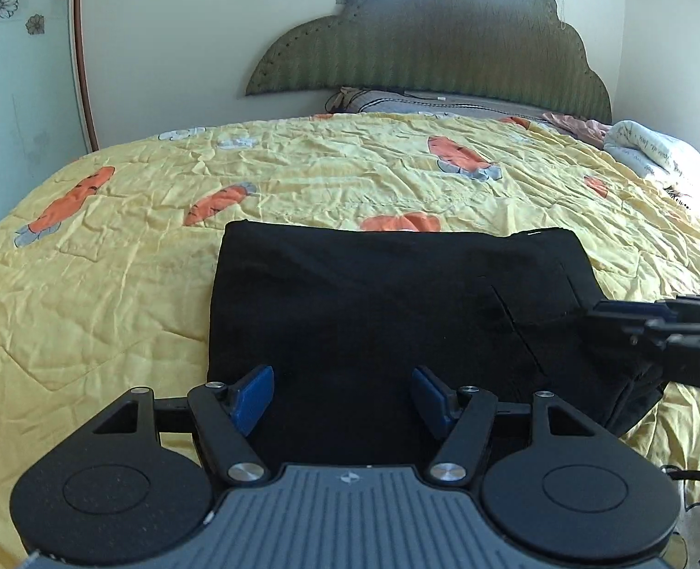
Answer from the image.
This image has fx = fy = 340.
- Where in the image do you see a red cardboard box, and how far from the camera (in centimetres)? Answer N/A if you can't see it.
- N/A
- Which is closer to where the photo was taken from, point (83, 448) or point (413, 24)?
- point (83, 448)
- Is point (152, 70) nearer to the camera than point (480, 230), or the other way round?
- point (480, 230)
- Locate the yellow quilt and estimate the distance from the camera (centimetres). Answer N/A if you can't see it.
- (306, 167), 40 cm
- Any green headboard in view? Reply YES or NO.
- YES
